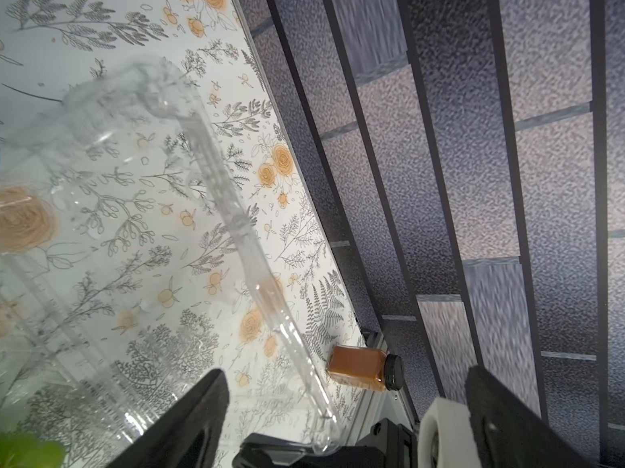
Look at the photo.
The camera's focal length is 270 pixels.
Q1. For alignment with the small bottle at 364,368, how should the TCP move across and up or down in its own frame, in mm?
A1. The gripper should go 31 mm to the right and 254 mm down.

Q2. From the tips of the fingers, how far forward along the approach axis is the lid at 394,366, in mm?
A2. Roughly 186 mm ahead of the tips.

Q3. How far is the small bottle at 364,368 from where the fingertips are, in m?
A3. 0.321 m in a straight line.

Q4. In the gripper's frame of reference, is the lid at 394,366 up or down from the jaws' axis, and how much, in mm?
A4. The up/down offset of the lid at 394,366 from the tool axis, in gripper coordinates, is 239 mm down.

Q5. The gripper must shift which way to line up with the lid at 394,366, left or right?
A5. Pretty sure it's right.

